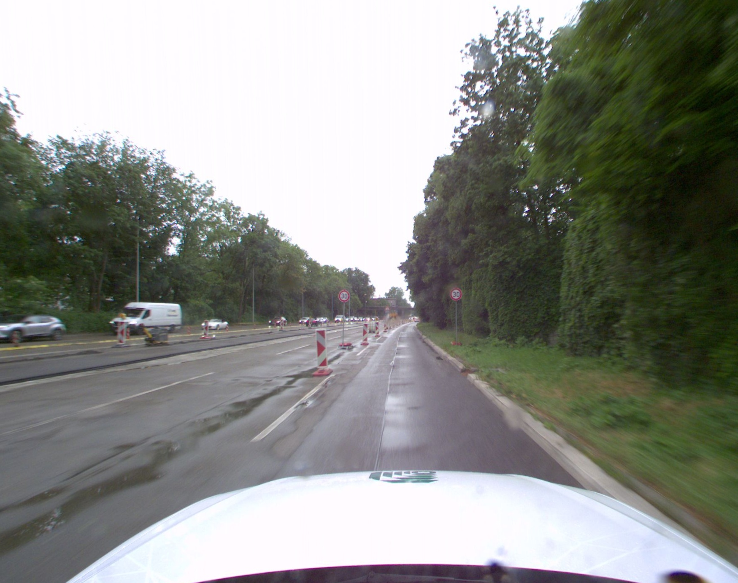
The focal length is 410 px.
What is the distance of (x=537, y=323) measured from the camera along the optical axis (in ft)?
61.5

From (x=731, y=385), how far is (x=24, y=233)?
3766 cm

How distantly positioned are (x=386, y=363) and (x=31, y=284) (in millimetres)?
25619

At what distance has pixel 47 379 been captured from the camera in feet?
35.8

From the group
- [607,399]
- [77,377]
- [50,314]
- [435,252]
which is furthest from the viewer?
[435,252]

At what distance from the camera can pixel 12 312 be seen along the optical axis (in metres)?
26.5

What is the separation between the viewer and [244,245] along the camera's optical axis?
196 feet

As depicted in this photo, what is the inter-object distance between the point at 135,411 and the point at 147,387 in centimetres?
262

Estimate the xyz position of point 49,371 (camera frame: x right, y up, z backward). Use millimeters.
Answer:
(-8761, -2214, -11875)

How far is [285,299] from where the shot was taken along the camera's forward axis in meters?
76.1

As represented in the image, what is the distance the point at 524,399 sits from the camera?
21.7 ft

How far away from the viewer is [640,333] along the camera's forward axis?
307 inches

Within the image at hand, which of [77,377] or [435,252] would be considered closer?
[77,377]

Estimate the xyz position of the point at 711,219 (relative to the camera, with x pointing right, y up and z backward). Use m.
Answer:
(5.54, 1.14, -6.28)

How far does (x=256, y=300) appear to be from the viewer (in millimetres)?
76550

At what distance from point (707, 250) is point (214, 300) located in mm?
56941

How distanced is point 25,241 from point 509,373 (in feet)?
112

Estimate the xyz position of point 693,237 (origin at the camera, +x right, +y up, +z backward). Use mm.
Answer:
(5459, 889, -6539)

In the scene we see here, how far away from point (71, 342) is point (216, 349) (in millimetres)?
10260

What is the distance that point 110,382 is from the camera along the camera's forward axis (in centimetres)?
1021

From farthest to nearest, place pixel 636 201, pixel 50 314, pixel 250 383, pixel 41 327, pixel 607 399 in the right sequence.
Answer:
pixel 50 314 → pixel 41 327 → pixel 250 383 → pixel 636 201 → pixel 607 399

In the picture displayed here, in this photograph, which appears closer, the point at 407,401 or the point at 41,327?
the point at 407,401

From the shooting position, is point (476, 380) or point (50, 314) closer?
point (476, 380)
